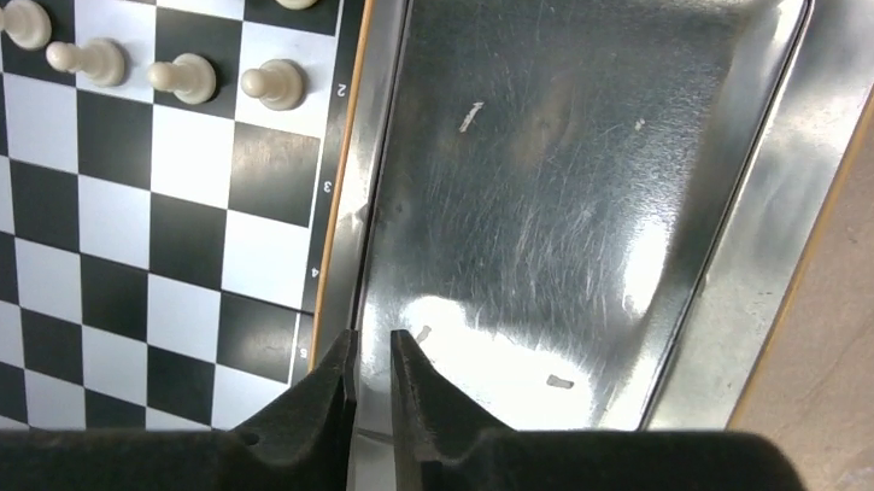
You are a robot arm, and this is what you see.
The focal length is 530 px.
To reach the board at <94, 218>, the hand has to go left.
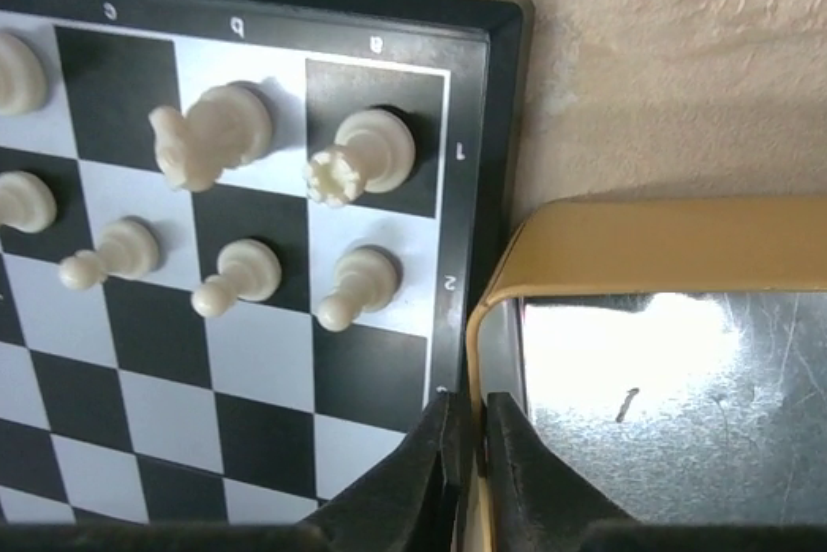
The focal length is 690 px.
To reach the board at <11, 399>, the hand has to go left.
